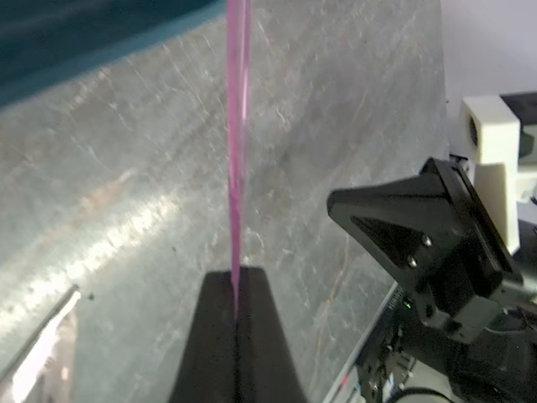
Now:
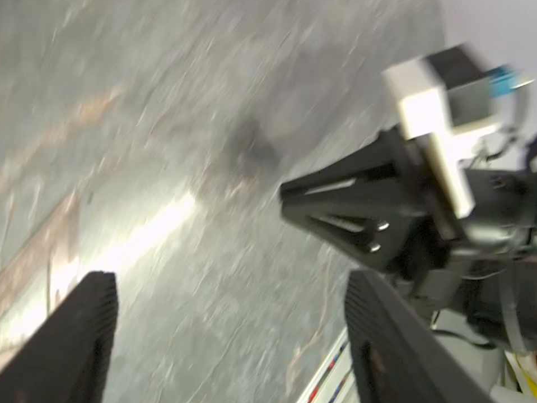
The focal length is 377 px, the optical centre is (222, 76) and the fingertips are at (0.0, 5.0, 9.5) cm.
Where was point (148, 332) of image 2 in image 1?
out of view
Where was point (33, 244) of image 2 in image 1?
[27, 355]
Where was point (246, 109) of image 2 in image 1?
[257, 177]
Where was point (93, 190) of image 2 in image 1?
[95, 285]
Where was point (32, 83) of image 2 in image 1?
[38, 173]
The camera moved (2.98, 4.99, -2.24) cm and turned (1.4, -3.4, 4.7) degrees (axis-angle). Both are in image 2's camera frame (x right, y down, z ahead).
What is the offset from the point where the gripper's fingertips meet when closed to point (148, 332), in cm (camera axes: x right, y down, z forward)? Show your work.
In image 1: out of view, so can't triangulate
Depth ≈ 24.2 cm
Right of the camera ≈ -4.8 cm
Down from the camera ≈ 15.4 cm
Offset = (right, down, depth) - fingertips = (-4.8, 15.4, 24.2) - (0.0, 5.0, 9.5) = (-4.8, 10.4, 14.7) cm
Between the fingers? no
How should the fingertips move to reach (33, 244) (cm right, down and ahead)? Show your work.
In image 1: (27, 355)
Lens distortion: small
With the camera's turn undone = (27, 355) rotated by (-1.4, 3.4, -4.7) degrees = (75, 376)
Parallax in y = 376 - 244 = 132 px
Pixels from centre = 376 - 76 = 300 px
Depth = (focal length × move down - pixels from centre × move ahead) / parallax = (377 × 4.99 - 300 × (-2.24)) / 132 = (1881.23 - (-672)) / 132 = 2553.23 / 132 = 19.3 cm
Right of the camera ≈ -9.7 cm
Down from the camera ≈ 8.1 cm
Offset = (right, down, depth) - fingertips = (-9.7, 8.1, 19.3) - (0.0, 5.0, 9.5) = (-9.7, 3.1, 9.8) cm
Between the fingers? no
